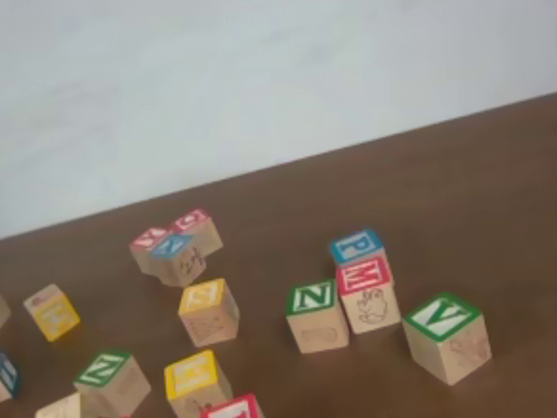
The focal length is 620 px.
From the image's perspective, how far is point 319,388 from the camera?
347 millimetres

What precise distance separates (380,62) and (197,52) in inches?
6.81

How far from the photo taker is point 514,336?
0.336 metres

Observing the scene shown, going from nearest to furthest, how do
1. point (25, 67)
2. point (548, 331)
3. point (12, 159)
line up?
point (548, 331), point (25, 67), point (12, 159)

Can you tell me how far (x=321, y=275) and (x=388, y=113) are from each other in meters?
0.227

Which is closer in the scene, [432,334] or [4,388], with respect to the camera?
[432,334]

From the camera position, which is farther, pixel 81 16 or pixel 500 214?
pixel 81 16

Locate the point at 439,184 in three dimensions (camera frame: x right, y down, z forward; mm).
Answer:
(128, -19, 505)

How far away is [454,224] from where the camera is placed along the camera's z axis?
0.448 metres

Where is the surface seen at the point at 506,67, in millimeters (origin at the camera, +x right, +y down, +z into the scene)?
(203, -126, 575)

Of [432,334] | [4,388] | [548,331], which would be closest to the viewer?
[432,334]

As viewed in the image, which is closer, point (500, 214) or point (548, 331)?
point (548, 331)

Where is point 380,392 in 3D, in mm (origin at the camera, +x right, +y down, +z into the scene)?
(54, 98, 331)

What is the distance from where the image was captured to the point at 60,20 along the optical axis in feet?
1.964

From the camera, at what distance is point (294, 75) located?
23.64 inches

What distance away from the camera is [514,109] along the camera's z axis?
0.579m

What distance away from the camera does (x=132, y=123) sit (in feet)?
2.117

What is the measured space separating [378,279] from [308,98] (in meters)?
0.288

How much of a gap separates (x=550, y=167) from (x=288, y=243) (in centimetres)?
20.3

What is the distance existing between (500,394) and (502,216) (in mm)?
164

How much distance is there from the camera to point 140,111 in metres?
0.637

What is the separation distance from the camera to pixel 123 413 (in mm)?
375

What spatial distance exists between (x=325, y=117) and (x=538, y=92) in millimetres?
194
